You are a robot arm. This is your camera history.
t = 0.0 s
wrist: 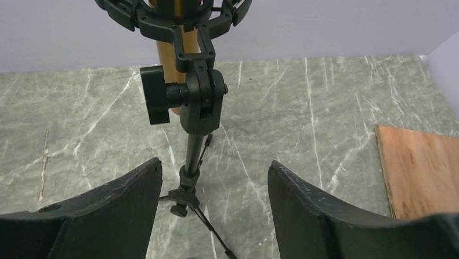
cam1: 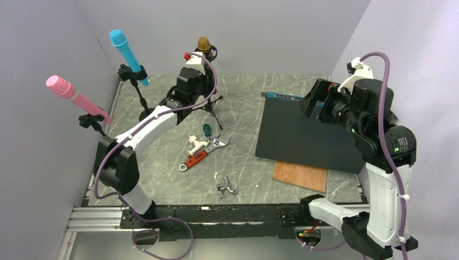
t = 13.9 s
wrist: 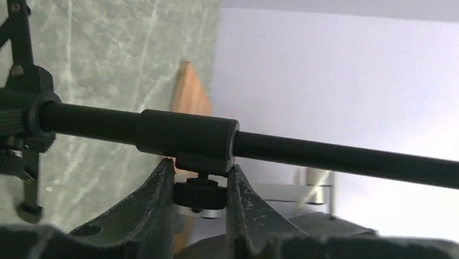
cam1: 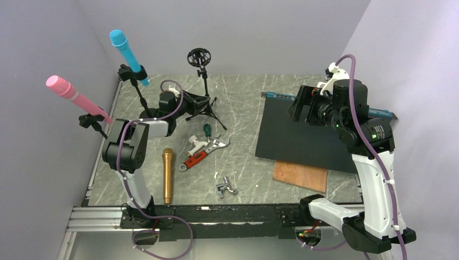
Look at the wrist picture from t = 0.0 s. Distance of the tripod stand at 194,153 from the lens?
The tripod stand at 194,153 sits about 0.187 meters away.

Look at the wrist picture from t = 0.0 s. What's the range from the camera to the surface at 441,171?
It's roughly 0.480 meters from the lens.

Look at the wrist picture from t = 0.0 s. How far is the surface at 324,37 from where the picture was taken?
That's 0.516 meters.

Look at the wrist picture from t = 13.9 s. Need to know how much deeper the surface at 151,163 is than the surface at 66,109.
Close to 0.329 meters.

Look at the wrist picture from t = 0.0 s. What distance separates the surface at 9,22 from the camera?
Somewhere near 0.343 meters.

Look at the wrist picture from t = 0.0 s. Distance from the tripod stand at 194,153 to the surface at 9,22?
Straight line: 0.360 meters.

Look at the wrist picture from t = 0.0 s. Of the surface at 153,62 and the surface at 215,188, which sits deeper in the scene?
That would be the surface at 153,62.

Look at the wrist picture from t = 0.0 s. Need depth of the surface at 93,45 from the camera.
I'd say 0.406 meters.

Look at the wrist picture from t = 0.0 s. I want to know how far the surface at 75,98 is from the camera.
About 0.409 meters from the camera.

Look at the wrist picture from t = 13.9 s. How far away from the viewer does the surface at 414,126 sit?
0.760 meters.

